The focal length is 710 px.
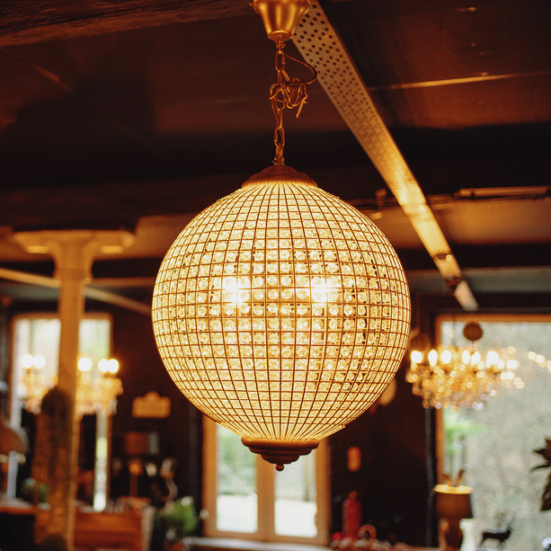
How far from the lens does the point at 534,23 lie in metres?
2.68

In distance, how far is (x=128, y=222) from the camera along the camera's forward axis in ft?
15.4

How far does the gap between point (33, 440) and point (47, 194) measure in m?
7.54

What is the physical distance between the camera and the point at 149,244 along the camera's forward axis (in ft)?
24.1

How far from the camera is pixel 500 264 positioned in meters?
6.89

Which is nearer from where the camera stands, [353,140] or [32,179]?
[353,140]

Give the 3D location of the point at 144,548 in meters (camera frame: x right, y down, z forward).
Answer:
(-1.59, 3.32, 8.59)

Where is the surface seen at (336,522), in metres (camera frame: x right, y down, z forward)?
(0.83, 3.38, 9.64)

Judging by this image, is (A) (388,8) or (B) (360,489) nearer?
(A) (388,8)

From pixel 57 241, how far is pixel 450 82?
3.63 metres

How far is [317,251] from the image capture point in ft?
4.84

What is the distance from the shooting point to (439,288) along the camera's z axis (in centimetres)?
907

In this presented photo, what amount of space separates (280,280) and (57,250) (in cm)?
470

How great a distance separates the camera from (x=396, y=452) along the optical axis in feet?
31.1

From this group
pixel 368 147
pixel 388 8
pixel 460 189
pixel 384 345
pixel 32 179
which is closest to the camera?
pixel 384 345

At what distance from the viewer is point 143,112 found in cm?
372

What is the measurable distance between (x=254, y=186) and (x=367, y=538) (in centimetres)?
820

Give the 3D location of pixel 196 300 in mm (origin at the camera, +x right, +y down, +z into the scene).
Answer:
(-168, 53, 1503)

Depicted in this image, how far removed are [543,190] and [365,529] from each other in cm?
589

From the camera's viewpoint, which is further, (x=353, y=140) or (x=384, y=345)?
(x=353, y=140)

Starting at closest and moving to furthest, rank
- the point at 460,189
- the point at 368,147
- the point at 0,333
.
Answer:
the point at 368,147 → the point at 460,189 → the point at 0,333

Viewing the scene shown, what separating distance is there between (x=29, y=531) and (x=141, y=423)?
8.64 ft

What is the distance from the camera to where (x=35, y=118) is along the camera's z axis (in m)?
3.84
